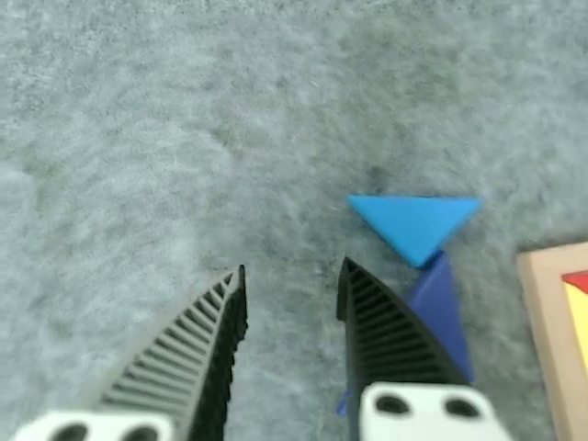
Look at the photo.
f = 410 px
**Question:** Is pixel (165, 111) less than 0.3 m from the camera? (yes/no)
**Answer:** yes

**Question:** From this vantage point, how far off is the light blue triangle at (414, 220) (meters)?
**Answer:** ~0.147 m

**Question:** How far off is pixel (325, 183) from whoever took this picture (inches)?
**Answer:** ~6.2 in

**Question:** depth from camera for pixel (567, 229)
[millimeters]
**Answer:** ~156 mm

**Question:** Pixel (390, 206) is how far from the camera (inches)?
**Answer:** ~5.8 in

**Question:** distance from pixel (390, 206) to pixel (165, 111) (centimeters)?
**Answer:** ~9.3 cm

